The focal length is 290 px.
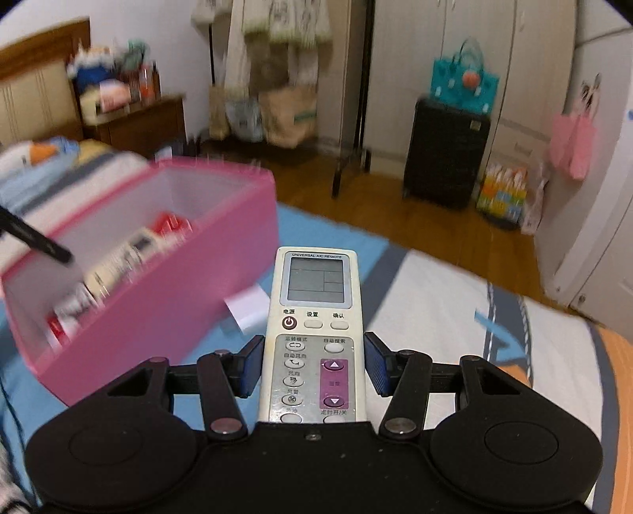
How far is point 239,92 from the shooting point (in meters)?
1.132

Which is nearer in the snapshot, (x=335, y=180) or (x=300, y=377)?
(x=300, y=377)

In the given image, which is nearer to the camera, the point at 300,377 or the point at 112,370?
the point at 300,377

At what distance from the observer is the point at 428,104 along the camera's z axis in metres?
1.086

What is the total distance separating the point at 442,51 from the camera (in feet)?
3.333

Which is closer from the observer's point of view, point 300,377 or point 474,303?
point 300,377

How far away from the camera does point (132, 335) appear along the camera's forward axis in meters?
0.185

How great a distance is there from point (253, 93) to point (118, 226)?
1395 millimetres

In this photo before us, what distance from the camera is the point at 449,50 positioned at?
0.994 metres

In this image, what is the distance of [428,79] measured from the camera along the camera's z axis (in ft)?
3.739

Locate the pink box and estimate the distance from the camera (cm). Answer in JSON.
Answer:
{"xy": [158, 316], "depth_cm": 20.6}

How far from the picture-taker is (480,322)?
0.975 feet

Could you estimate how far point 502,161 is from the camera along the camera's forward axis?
1253 millimetres

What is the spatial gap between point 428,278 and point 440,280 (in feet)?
0.054

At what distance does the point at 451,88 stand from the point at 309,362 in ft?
4.512

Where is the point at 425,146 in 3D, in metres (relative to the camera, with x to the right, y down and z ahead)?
(0.521, -0.602, 1.222)

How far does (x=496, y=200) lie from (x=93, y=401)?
1668mm

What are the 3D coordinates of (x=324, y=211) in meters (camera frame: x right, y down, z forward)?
(0.045, -0.283, 1.296)
